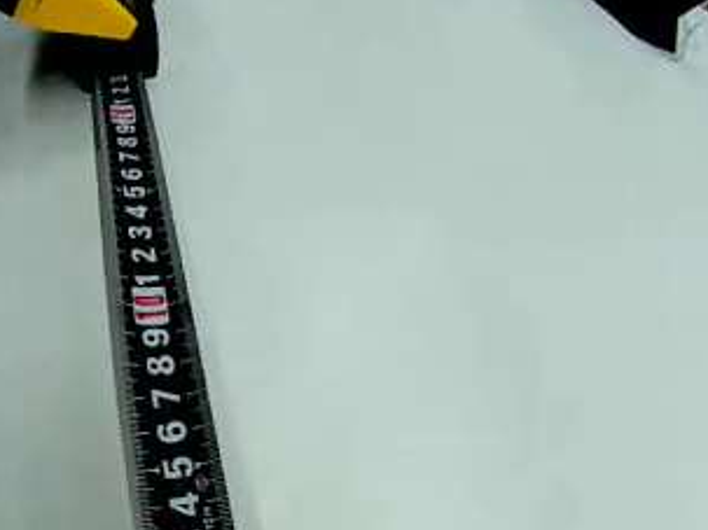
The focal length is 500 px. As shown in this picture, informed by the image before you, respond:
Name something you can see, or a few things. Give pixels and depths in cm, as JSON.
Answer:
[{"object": "blade", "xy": [160, 330], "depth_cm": 12.7}]

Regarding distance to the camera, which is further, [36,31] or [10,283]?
[36,31]

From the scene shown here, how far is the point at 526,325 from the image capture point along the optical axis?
17.6 cm

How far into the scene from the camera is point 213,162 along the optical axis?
0.189 m

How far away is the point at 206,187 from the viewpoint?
7.13 inches

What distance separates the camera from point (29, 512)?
107 mm

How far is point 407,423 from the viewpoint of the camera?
0.481ft

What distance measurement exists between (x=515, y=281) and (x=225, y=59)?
168 millimetres

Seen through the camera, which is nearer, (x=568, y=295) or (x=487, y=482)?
(x=487, y=482)

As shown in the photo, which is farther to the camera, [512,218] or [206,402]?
[512,218]

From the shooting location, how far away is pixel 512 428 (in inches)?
6.04

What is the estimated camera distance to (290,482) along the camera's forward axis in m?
0.130

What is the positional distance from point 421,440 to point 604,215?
150mm

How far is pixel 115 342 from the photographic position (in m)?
0.130

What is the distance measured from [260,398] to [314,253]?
5.6 cm

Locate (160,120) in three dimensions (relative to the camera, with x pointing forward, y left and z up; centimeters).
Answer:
(19.9, 7.9, 6.7)

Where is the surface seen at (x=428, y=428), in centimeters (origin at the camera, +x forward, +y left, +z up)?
(14.7, -2.5, -4.9)

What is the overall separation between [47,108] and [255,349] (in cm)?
16.2
